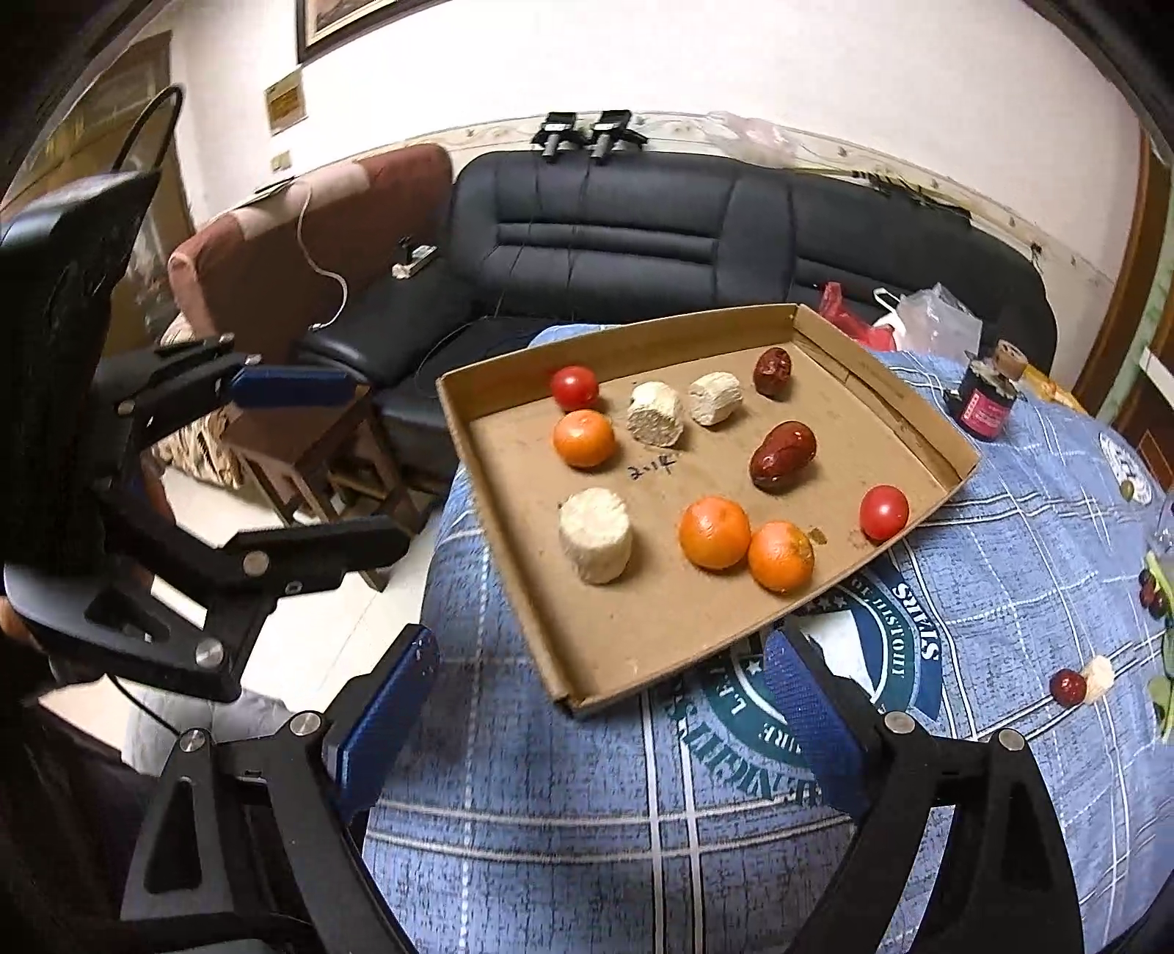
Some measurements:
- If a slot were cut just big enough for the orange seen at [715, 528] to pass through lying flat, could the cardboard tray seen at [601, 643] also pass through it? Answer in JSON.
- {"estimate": "no"}
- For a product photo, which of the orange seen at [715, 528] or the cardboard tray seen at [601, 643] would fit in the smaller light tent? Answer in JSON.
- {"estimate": "the orange"}
